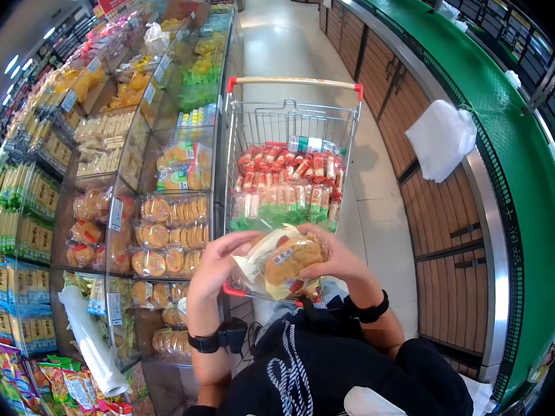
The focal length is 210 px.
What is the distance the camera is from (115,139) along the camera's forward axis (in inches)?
22.46

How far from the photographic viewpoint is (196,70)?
3.583 ft

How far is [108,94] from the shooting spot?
0.686 m

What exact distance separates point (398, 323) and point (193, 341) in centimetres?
35.4

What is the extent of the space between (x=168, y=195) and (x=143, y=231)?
176 millimetres

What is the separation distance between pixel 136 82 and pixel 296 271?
992 mm

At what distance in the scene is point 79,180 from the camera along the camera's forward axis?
1.753ft

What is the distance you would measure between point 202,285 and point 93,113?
0.983m

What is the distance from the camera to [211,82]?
1.016m

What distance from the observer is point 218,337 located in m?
0.294

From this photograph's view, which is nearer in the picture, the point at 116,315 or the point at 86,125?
the point at 116,315

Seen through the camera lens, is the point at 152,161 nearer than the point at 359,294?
No

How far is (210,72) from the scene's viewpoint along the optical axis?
1.057 meters

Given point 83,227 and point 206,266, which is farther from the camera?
point 83,227

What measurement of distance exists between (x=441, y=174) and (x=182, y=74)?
157.6 centimetres

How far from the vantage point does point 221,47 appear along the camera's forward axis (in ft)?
3.842

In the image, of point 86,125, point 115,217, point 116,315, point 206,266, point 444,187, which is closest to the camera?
point 206,266

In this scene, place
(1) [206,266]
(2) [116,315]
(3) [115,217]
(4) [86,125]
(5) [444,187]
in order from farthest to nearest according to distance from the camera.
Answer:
(5) [444,187]
(4) [86,125]
(3) [115,217]
(2) [116,315]
(1) [206,266]

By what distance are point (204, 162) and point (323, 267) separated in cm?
73.5

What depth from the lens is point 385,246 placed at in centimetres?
148.2

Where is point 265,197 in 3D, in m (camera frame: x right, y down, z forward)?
(-0.042, -0.036, 0.747)

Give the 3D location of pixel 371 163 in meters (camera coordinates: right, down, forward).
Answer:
(0.750, -0.355, 1.572)

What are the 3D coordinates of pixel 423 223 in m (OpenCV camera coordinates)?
(0.974, 0.098, 1.175)
